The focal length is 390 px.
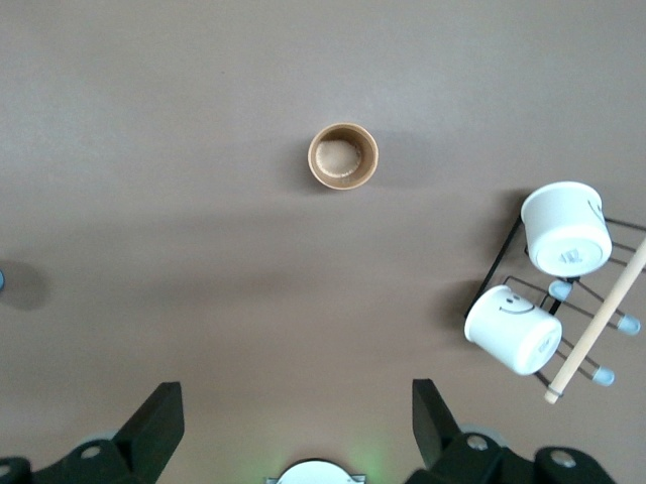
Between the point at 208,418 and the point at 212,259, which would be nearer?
the point at 212,259

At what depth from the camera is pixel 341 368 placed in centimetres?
66.3

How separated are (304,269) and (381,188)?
0.574 feet

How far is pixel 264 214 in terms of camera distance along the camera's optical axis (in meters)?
0.602

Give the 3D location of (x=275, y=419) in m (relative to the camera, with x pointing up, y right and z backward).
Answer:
(-0.312, -0.089, -0.688)

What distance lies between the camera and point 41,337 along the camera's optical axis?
65.4 cm

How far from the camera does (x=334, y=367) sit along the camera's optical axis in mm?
663

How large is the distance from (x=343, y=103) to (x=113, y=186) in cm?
37.0

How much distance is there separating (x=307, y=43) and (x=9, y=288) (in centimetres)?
61.4

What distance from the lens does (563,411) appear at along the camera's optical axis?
0.680 m

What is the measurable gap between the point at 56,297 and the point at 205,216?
0.291 m

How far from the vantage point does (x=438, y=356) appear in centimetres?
65.6

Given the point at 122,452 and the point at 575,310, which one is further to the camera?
the point at 575,310

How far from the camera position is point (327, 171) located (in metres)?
0.579

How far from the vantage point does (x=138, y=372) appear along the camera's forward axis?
2.191ft

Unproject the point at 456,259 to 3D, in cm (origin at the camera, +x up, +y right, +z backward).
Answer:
(-2.5, 20.7, -61.6)

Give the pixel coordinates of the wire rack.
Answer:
(565, 303)

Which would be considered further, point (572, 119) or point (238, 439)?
point (238, 439)

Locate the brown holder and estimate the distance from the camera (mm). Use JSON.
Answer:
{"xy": [343, 154], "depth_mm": 574}
